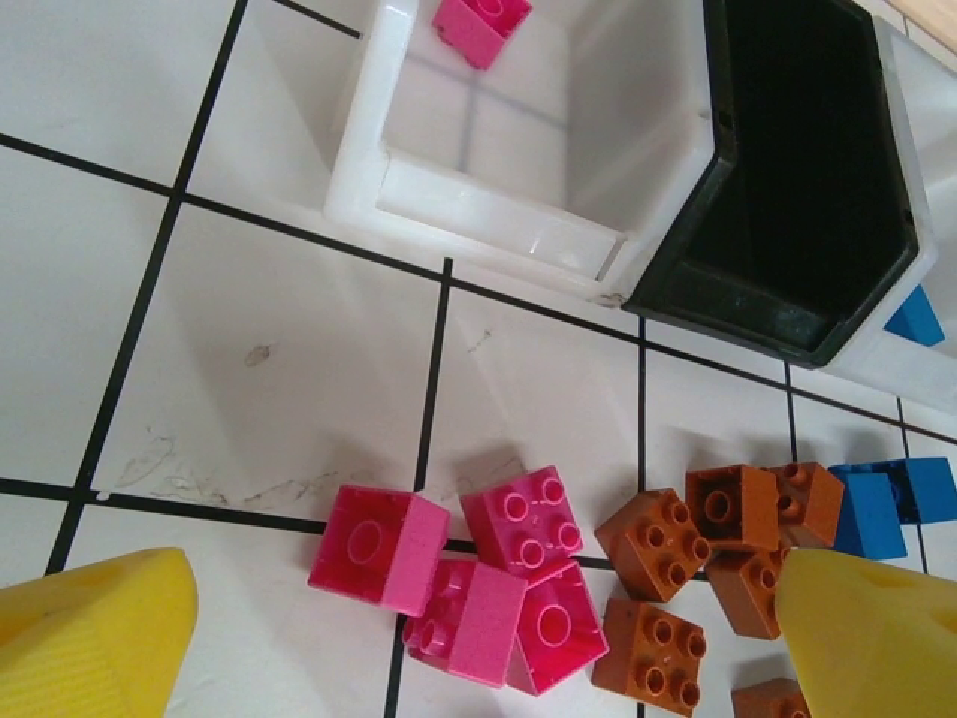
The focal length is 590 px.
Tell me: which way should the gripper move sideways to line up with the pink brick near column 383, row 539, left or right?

Left.

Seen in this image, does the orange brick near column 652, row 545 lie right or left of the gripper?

Right.

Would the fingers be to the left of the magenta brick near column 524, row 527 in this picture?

Yes.

